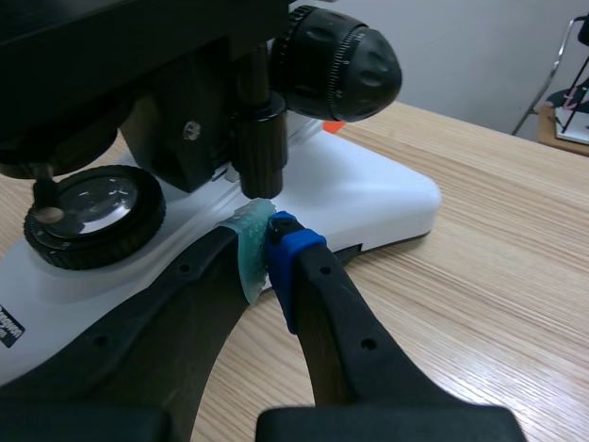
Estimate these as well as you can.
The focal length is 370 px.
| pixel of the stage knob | 259,150 |
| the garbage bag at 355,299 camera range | Not visible |
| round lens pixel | 92,206 |
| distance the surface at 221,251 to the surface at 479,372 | 18 centimeters |
